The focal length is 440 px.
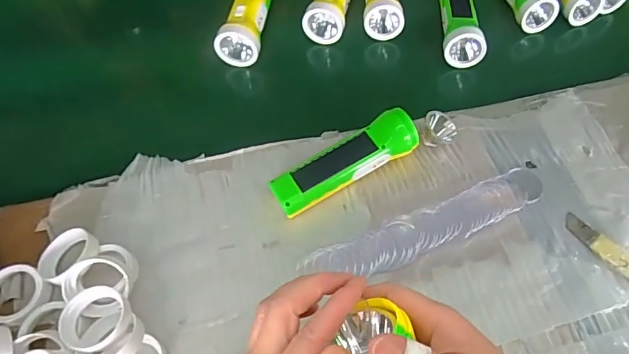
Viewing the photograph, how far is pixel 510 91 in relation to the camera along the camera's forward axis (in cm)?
59.2

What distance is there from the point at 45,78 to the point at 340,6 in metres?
0.532

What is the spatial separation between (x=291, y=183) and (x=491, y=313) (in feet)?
0.756

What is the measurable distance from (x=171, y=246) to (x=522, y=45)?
50.2 centimetres

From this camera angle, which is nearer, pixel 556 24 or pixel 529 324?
pixel 529 324

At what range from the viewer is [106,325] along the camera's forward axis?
1.360 feet

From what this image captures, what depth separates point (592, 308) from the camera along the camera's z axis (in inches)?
15.29

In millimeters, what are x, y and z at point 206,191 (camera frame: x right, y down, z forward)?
(-110, 16, 481)

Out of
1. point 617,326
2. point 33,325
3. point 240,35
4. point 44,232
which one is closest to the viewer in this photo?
point 617,326

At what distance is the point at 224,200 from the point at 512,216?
0.995 ft

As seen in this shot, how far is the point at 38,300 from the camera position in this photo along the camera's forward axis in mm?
431

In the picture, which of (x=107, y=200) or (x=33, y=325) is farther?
(x=107, y=200)

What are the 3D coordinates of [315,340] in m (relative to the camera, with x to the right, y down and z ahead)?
(0.002, 0.096, 0.257)

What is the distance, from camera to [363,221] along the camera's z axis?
45.4 cm

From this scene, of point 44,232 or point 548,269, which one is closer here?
point 548,269

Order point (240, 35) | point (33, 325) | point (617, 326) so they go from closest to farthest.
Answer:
point (617, 326)
point (33, 325)
point (240, 35)

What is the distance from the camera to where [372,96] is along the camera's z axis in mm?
606

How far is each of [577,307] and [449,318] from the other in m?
0.203

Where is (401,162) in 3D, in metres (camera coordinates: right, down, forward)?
(0.097, -0.016, 0.480)

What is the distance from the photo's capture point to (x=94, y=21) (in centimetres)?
78.3

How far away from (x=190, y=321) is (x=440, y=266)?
0.793 feet

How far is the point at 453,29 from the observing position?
0.531m

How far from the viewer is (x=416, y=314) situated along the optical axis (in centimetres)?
27.9
